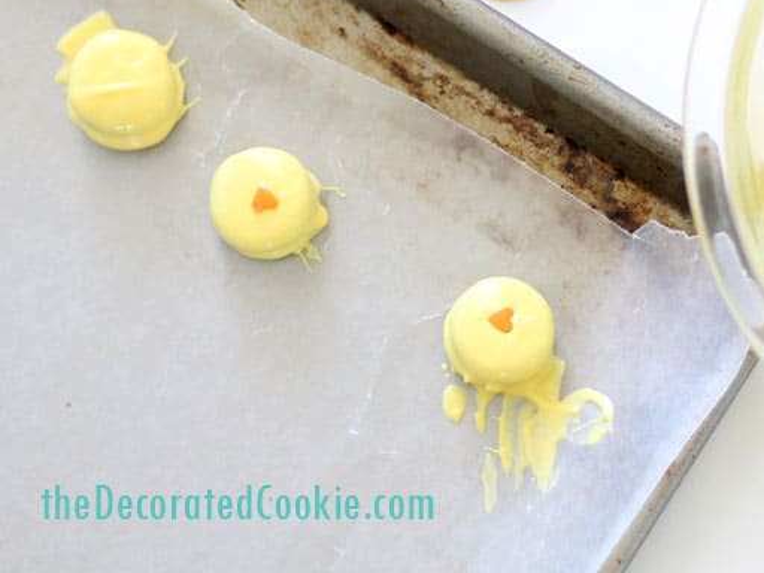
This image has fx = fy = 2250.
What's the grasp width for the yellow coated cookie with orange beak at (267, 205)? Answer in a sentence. To grasp the yellow coated cookie with orange beak at (267, 205), the gripper must open about 0.034 metres.
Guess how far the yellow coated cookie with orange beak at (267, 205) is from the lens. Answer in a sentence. The yellow coated cookie with orange beak at (267, 205) has a depth from the camera of 0.580 metres.
